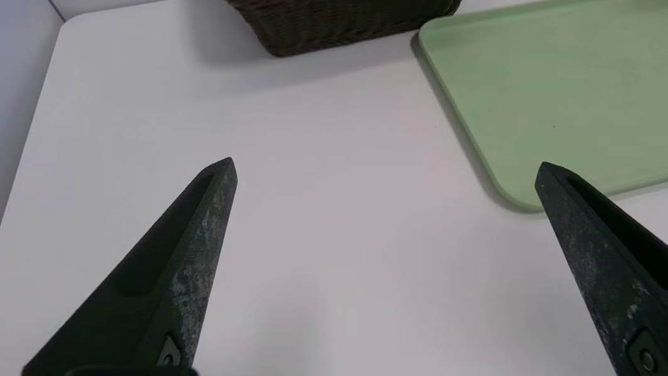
Of the surface at <90, 243> and the surface at <102, 53>, the one farther from the camera is the surface at <102, 53>.
Subtracting the depth of the surface at <628, 341> from that of the surface at <565, 354> gives 19 cm.
As far as I can tell, the surface at <587, 154> is 35 cm from the camera.
The picture puts the surface at <152, 75> at a depth of 47 cm.
The distance separating the surface at <90, 243> and the surface at <102, 53> is roughly 27 cm.
Relative to the camera, the surface at <43, 40> sits at a depth of 51 cm.
